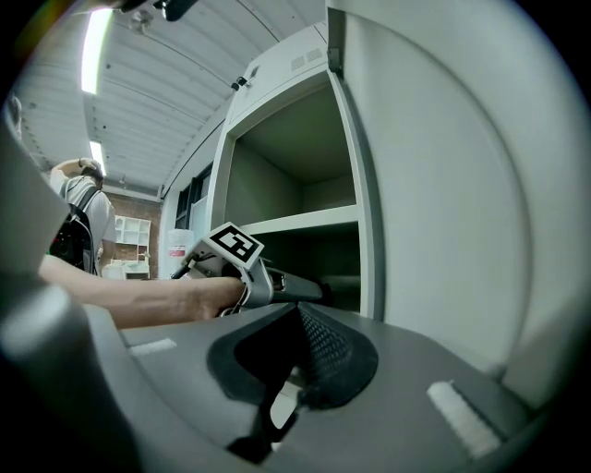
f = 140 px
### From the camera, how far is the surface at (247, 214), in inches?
Maybe 12.9 in.

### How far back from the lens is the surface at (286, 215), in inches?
About 18.7 in.

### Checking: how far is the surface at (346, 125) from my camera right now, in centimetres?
10.8 cm, roughly.

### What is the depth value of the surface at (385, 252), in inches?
I'd say 3.6 in.

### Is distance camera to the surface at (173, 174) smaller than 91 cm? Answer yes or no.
no

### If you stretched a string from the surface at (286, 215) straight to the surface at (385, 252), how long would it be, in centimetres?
approx 40.3 cm

